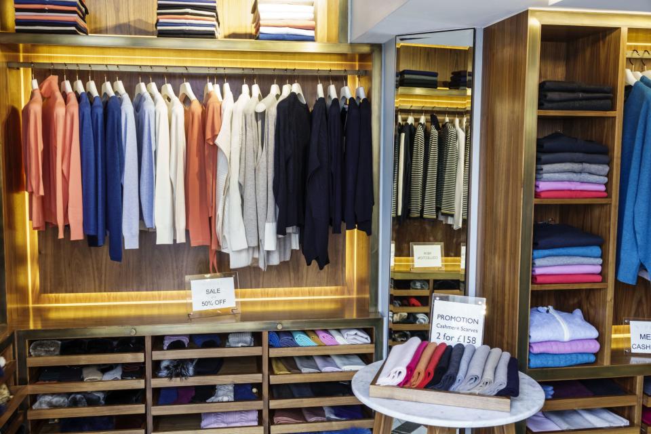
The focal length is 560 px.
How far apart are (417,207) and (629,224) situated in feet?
3.27

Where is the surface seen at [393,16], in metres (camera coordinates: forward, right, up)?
(2.45, 0.30, 0.87)

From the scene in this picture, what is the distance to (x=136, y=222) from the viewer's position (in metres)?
2.90

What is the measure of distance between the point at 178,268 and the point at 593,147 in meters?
2.34

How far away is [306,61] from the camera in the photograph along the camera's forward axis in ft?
11.0

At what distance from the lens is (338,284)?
11.6ft

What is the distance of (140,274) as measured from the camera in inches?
132

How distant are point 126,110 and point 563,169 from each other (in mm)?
2159

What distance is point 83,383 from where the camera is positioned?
2.81 metres

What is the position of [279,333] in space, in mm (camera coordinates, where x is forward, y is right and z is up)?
(3031, -250, -625)

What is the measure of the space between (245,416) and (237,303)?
1.96 feet

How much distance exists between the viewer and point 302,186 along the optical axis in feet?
9.82

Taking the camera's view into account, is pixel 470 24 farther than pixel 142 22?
No

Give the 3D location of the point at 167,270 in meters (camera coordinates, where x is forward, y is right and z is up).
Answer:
(3.38, -0.94, -0.32)

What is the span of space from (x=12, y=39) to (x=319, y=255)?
74.2 inches

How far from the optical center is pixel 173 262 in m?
3.38

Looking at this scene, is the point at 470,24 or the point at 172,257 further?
the point at 172,257

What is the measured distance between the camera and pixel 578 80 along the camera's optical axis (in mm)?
2820

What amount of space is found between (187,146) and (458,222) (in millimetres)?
1477

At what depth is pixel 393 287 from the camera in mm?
2990

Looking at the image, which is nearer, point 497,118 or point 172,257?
point 497,118
